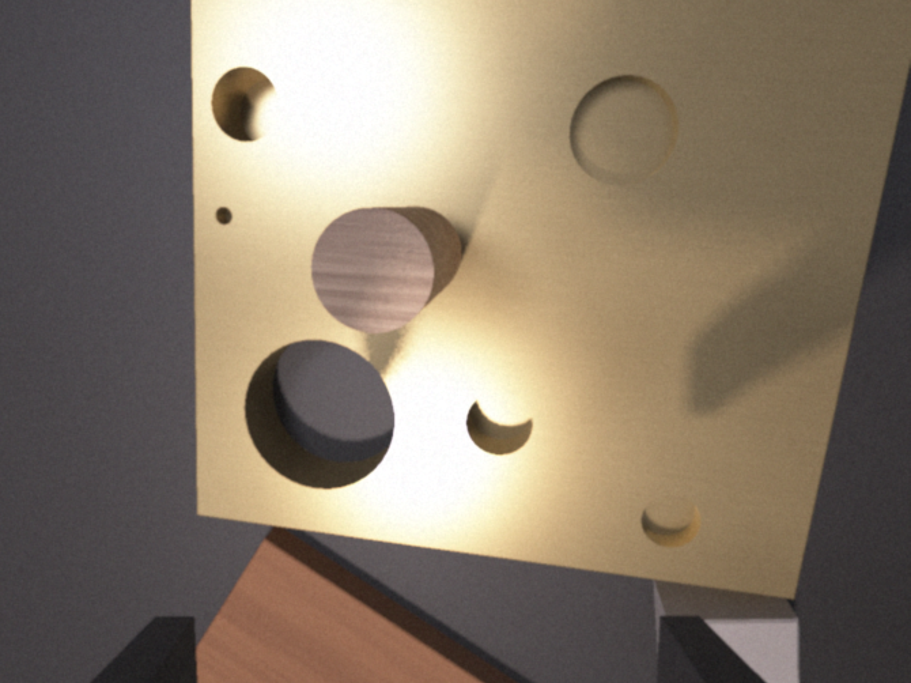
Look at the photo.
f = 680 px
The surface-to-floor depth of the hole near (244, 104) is 19 mm.
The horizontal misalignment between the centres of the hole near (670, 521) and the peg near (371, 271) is 104 mm.
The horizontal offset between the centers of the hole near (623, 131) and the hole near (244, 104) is 100 mm.
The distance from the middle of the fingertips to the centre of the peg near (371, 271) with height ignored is 66 mm.
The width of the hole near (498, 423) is 19 mm.
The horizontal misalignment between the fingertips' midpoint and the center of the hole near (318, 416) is 48 mm.
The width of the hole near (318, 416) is 47 mm.
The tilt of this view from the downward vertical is 13 degrees.
